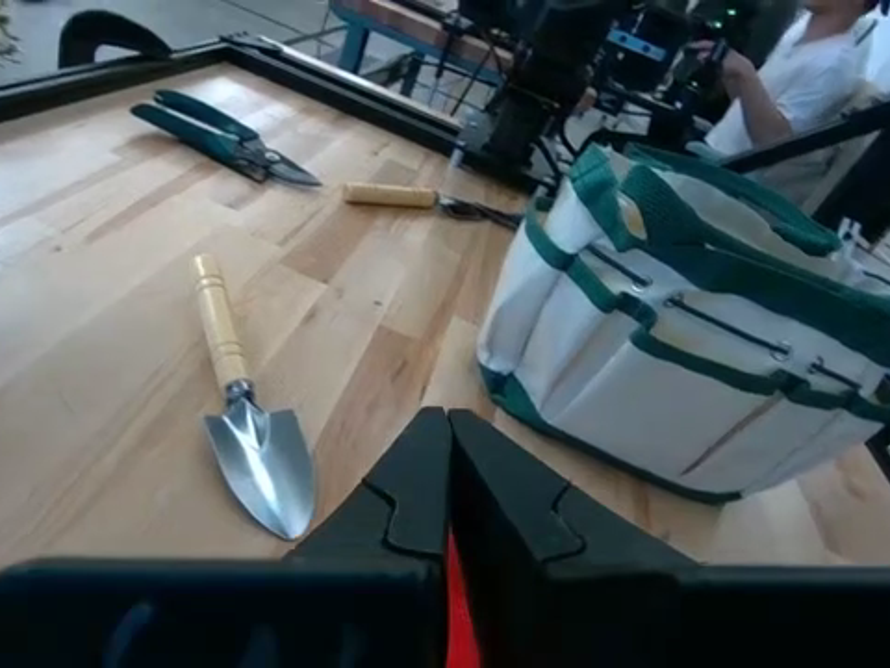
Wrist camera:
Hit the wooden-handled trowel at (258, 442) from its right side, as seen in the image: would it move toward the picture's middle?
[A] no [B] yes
[A] no

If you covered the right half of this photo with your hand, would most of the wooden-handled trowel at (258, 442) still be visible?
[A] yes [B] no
[A] yes

